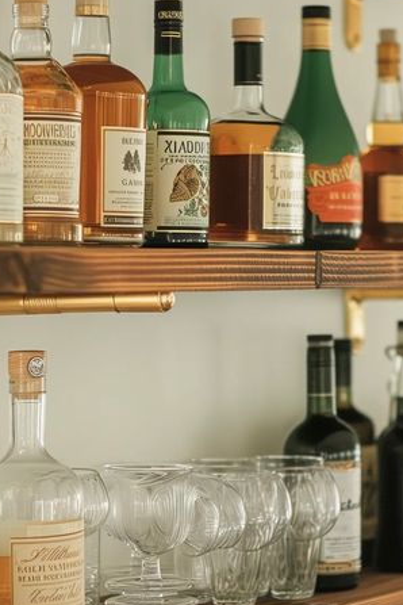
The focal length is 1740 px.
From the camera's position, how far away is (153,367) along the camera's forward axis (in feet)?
5.58

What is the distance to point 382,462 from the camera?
1868 millimetres

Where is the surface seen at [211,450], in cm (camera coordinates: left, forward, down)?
(-1, 177, 15)

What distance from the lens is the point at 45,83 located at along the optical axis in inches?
53.8

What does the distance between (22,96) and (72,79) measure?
0.11 m

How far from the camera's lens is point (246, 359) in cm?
183

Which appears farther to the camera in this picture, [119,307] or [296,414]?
[296,414]

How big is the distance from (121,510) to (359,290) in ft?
1.74

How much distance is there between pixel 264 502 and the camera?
1576 millimetres

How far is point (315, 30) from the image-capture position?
69.0 inches

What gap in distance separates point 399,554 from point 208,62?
55 centimetres

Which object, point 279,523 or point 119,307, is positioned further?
point 279,523

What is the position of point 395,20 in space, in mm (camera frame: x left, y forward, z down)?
(-232, 2093, -336)

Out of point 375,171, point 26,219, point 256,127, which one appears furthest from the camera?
point 375,171

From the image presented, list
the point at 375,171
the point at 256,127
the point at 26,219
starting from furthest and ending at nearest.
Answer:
the point at 375,171
the point at 256,127
the point at 26,219

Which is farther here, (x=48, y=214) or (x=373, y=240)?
(x=373, y=240)

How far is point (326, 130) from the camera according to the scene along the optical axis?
5.94 feet

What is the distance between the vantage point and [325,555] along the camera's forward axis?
5.58 ft

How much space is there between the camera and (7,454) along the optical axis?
4.66ft

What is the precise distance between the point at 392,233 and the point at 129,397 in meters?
0.36

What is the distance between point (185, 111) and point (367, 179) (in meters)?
0.41

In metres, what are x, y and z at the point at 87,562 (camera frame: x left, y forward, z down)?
(0.10, 1.49, 0.22)

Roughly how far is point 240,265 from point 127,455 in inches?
11.2
